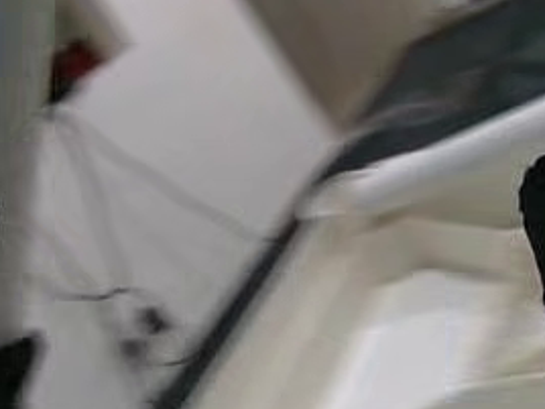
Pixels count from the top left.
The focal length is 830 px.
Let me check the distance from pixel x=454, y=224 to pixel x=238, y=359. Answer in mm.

134 mm

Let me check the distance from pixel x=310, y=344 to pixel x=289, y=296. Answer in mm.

52 mm

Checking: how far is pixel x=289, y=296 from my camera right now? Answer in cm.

48.6 cm

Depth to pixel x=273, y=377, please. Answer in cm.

42.6 cm

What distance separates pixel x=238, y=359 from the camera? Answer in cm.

45.1 cm

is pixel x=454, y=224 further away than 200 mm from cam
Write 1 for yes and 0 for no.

1

